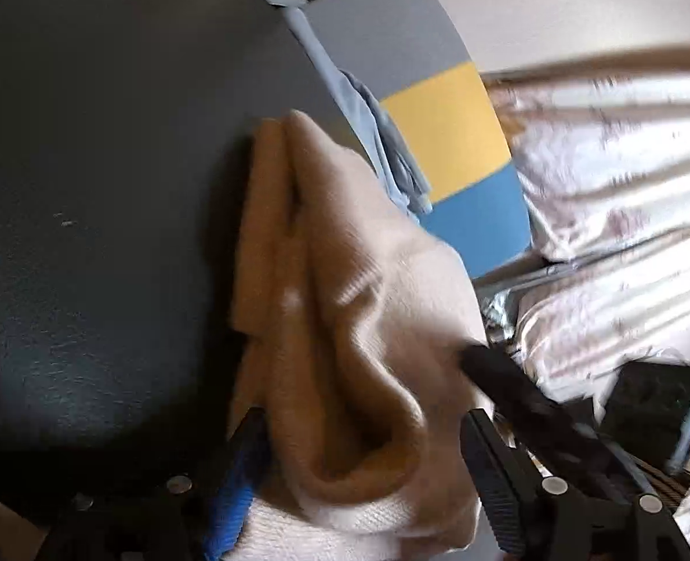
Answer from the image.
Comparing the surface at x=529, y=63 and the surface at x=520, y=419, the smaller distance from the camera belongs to the surface at x=520, y=419.
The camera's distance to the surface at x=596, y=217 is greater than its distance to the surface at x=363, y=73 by 31.2 centimetres.
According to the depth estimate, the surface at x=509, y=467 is 7.5 centimetres from the camera.
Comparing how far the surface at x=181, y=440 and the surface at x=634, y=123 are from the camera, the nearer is the surface at x=181, y=440.
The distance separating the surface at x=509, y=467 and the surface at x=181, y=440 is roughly 10.5 centimetres.
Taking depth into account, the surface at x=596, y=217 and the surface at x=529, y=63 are 69.8 centimetres apart.
